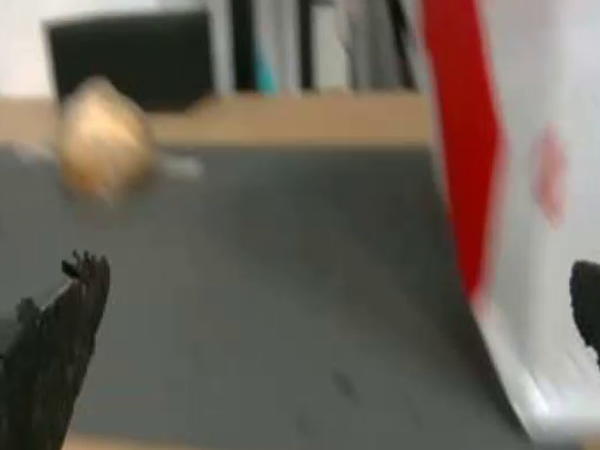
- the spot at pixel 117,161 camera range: 49 cm
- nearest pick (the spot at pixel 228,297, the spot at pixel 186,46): The spot at pixel 228,297
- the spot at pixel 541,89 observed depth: 20 cm
